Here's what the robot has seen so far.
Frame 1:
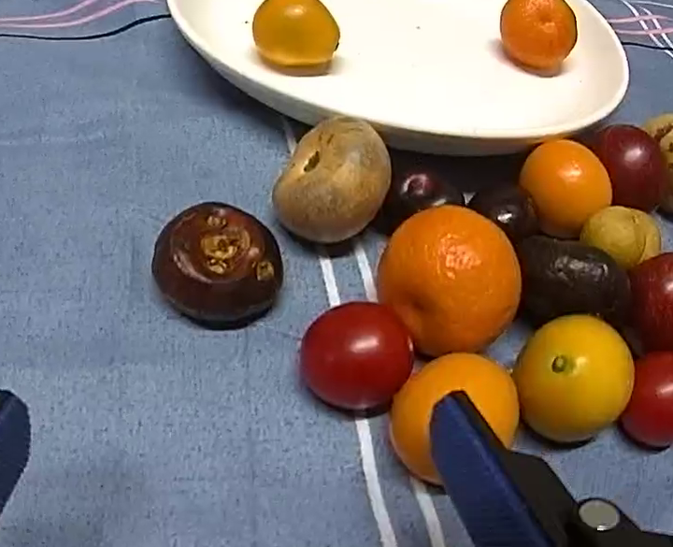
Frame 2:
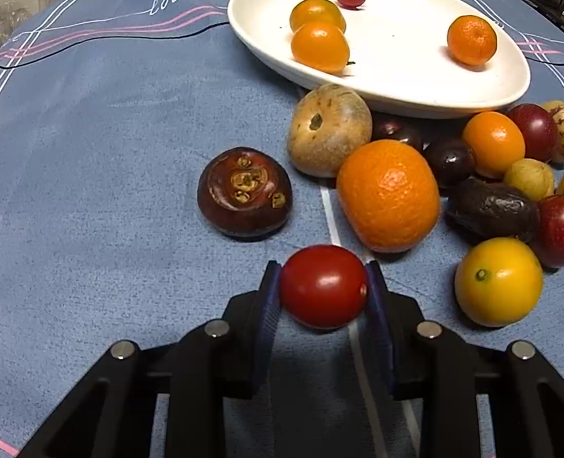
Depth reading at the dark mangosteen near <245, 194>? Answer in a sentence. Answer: The dark mangosteen near <245, 194> sits 13.2 centimeters from the camera.
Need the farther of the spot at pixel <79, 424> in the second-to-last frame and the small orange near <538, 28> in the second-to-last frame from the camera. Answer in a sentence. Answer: Comparing the small orange near <538, 28> in the second-to-last frame and the spot at pixel <79, 424> in the second-to-last frame, the more distant object is the small orange near <538, 28> in the second-to-last frame.
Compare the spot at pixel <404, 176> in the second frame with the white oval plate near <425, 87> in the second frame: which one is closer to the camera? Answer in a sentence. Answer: Of the spot at pixel <404, 176> in the second frame and the white oval plate near <425, 87> in the second frame, nearest the camera position is the spot at pixel <404, 176> in the second frame.
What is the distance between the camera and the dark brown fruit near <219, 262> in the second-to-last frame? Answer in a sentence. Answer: The estimated depth of the dark brown fruit near <219, 262> in the second-to-last frame from the camera is 17.7 centimeters.
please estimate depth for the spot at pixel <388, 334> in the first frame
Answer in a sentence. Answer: The photo places the spot at pixel <388, 334> in the first frame at a depth of 16.0 centimeters.
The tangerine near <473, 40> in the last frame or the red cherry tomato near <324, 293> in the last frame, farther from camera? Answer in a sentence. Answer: Of the pair the tangerine near <473, 40> in the last frame and the red cherry tomato near <324, 293> in the last frame, the one farther out is the tangerine.
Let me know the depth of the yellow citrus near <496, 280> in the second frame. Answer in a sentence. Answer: The scene depth at the yellow citrus near <496, 280> in the second frame is 9.6 centimeters.
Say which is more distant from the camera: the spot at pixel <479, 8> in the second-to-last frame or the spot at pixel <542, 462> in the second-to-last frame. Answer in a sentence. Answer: Checking the spot at pixel <479, 8> in the second-to-last frame against the spot at pixel <542, 462> in the second-to-last frame, the farther from the camera turns out to be the spot at pixel <479, 8> in the second-to-last frame.
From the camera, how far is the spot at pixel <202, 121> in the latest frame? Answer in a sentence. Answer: The distance from the camera to the spot at pixel <202, 121> in the latest frame is 17.6 centimeters.
